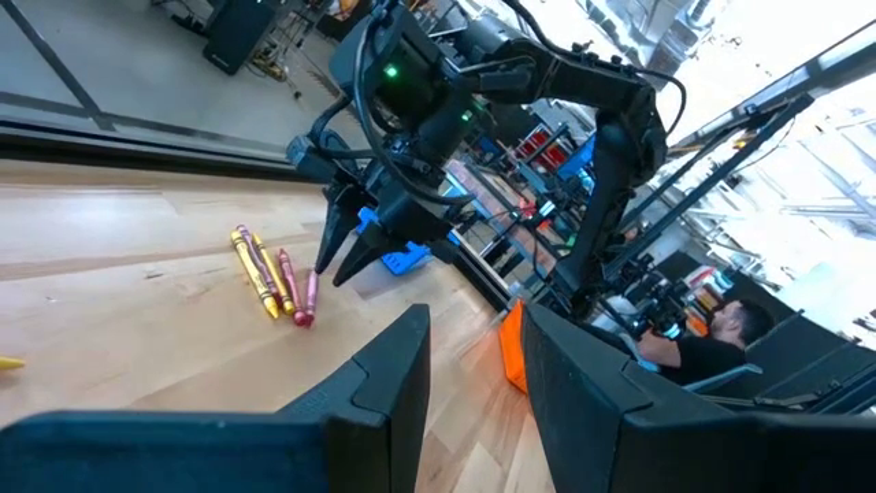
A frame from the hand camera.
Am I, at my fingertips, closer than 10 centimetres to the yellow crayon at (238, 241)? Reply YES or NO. NO
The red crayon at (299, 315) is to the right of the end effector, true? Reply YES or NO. NO
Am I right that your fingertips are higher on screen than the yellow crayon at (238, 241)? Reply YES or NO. NO
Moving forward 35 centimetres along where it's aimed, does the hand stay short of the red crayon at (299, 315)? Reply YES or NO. NO
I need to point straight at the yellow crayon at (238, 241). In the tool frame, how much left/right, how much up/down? 18.4 centimetres to the left, then 6.6 centimetres down
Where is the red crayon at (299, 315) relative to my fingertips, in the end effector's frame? 12.9 centimetres to the left, then 12.0 centimetres down, then 22.9 centimetres forward
